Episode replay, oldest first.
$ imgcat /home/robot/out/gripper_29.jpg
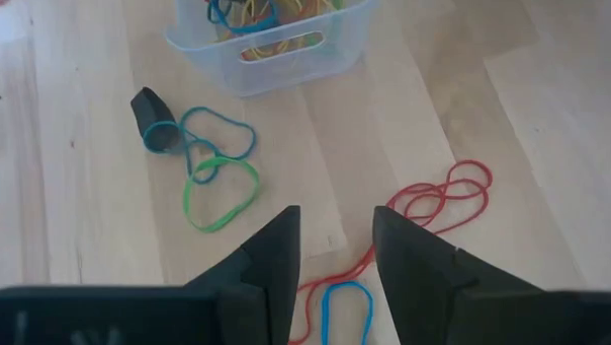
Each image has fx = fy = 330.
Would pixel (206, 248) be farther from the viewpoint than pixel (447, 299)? Yes.
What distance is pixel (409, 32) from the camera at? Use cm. 27.1 cm.
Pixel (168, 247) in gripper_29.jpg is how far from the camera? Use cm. 25.0 cm.
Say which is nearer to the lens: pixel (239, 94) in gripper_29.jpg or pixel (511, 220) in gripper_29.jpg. Pixel (511, 220) in gripper_29.jpg.
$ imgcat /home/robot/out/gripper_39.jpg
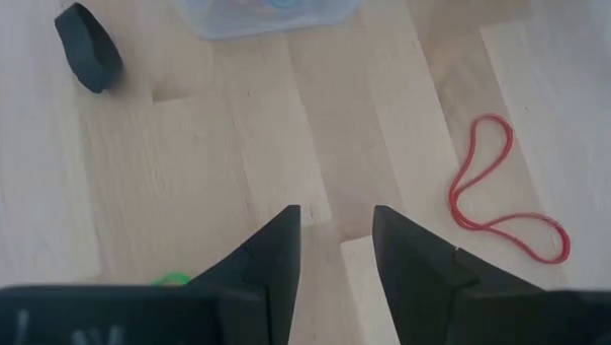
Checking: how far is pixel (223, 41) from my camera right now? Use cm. 22.1 cm.
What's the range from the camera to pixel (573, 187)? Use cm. 22.7 cm.
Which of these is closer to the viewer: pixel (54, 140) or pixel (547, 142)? Pixel (54, 140).
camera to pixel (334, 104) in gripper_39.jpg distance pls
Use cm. 22.0 cm.
